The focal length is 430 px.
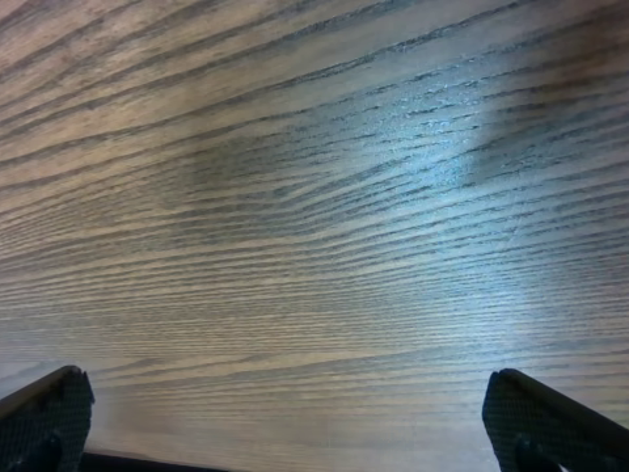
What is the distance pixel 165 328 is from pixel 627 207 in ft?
0.601

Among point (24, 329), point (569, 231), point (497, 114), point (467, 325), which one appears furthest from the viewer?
point (24, 329)

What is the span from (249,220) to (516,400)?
0.087 meters

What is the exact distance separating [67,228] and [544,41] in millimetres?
162

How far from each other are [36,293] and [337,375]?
6.09 inches

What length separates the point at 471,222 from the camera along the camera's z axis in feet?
0.393

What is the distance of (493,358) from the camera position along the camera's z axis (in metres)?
0.167

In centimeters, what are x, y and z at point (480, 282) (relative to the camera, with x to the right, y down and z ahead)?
(5.2, 1.5, 13.7)

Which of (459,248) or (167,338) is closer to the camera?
(459,248)

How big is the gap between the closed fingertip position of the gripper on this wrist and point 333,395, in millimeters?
134

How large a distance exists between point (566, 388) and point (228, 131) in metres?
0.161

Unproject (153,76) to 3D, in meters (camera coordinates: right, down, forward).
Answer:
(-0.040, -0.040, 0.104)

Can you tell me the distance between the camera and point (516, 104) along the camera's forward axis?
93 millimetres

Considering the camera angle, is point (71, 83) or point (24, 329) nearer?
point (71, 83)

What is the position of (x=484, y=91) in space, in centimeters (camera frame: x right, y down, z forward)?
(3.6, -3.1, 9.3)

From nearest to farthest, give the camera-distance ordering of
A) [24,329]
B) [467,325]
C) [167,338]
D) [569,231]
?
[569,231] < [467,325] < [167,338] < [24,329]

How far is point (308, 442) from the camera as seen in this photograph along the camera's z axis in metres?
0.283

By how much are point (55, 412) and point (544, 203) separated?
120 millimetres

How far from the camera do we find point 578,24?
0.081m

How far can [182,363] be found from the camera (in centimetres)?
23.0

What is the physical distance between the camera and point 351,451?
279 mm

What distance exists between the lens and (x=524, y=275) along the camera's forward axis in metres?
0.131

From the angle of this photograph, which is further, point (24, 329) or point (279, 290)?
point (24, 329)

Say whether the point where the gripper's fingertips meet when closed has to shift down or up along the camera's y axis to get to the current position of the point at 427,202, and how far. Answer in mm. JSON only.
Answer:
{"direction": "up", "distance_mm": 44}

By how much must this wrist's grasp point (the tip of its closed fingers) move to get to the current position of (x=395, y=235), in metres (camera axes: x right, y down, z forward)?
(0.030, -0.035, 0.034)

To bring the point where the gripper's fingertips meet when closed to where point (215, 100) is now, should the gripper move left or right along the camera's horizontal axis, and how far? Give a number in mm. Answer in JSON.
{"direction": "left", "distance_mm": 19}

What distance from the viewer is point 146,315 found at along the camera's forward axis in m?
0.197
